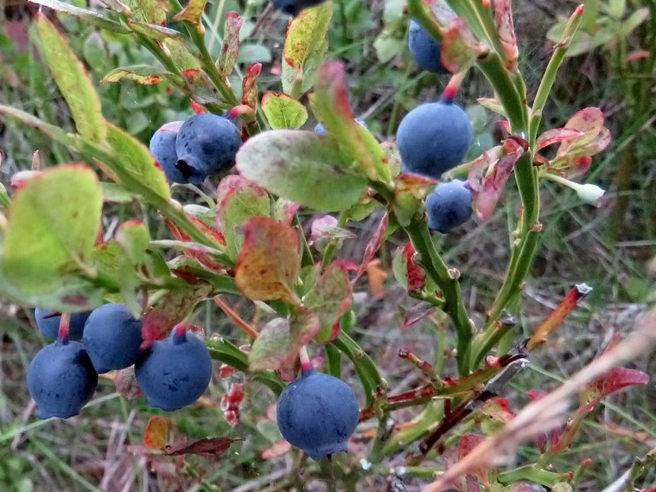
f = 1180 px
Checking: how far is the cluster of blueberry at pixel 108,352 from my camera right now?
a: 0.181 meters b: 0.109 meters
b
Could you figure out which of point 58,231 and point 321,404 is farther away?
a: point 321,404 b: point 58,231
a
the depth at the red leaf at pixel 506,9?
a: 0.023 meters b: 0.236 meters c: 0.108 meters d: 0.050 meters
c
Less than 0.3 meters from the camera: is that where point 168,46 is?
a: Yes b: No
a
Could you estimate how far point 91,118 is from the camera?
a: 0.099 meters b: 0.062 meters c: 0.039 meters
a
